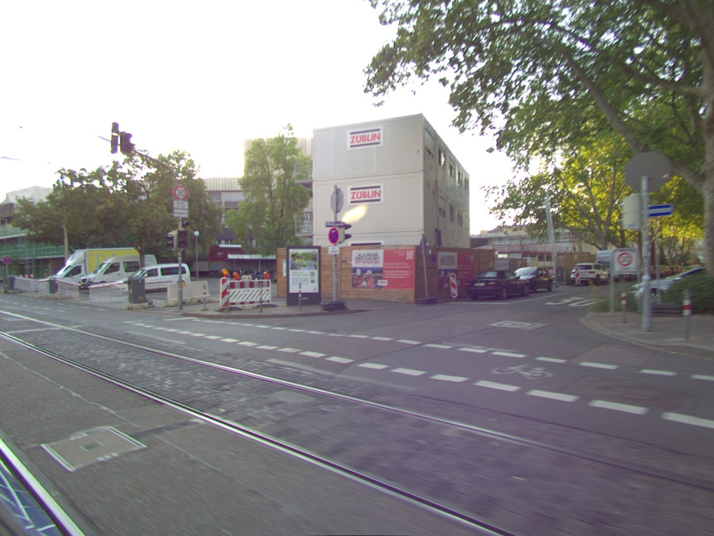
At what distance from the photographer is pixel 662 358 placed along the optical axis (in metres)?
7.11

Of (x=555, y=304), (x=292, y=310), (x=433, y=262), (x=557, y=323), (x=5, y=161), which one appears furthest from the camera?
(x=5, y=161)

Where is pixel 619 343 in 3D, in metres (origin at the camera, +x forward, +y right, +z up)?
(8.39, 4.99, -1.40)

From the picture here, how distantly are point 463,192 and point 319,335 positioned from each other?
24832 mm

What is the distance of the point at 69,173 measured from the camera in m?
29.4

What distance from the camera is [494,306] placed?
16756 mm

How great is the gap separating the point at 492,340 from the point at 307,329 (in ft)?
15.3

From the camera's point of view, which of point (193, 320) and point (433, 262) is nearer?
point (193, 320)

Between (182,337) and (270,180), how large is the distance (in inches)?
1424

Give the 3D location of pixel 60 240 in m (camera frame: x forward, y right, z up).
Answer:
(41.93, -27.67, 2.48)

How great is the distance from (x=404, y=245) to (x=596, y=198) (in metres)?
45.0

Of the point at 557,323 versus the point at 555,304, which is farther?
the point at 555,304

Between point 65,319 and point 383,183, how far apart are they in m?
14.4

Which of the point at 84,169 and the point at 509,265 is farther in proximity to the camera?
the point at 84,169

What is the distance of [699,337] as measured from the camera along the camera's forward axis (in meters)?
8.41

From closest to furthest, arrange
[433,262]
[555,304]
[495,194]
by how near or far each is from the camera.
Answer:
[555,304], [433,262], [495,194]

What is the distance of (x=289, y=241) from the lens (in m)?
43.9

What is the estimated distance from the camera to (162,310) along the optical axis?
18.6 meters

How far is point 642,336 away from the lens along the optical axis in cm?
920

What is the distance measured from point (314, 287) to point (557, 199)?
37492 mm

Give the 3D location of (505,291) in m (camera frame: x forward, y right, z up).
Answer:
(20.09, 6.74, -1.01)

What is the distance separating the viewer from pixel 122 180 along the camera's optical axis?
29.5 metres

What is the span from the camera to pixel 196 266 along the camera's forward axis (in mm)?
56450
